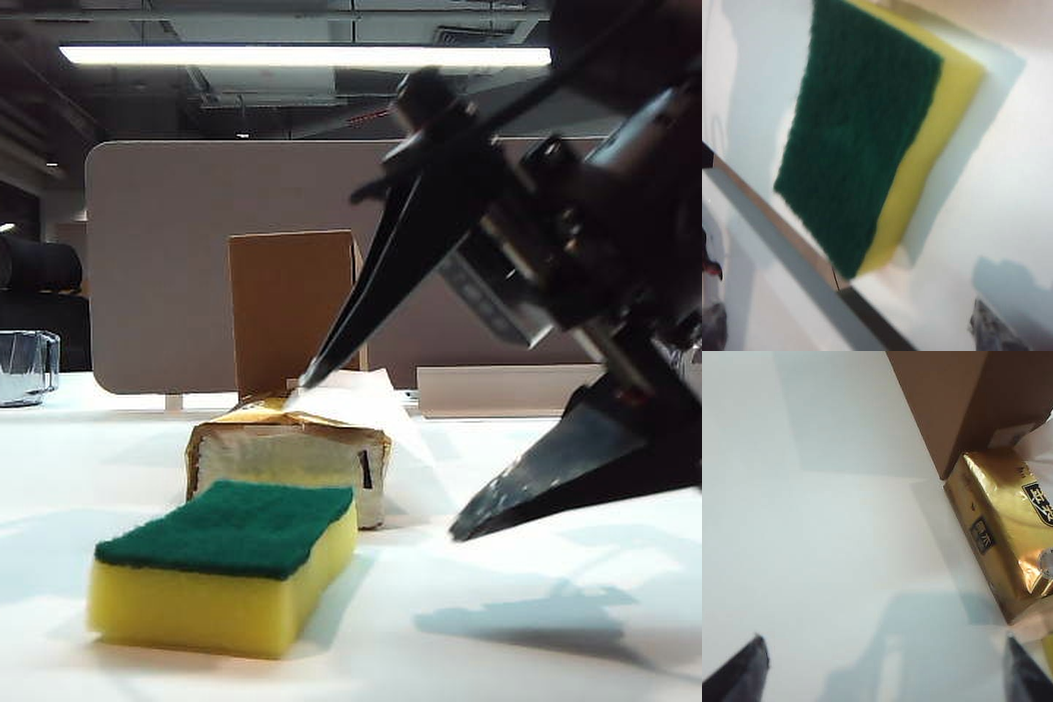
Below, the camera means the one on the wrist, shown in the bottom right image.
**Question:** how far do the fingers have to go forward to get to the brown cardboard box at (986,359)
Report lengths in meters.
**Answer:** Around 0.209 m.

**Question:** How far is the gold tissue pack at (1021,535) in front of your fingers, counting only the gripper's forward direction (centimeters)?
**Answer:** Around 18.4 cm.

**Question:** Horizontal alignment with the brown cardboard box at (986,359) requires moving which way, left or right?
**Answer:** Right.

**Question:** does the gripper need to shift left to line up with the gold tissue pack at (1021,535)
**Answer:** No.

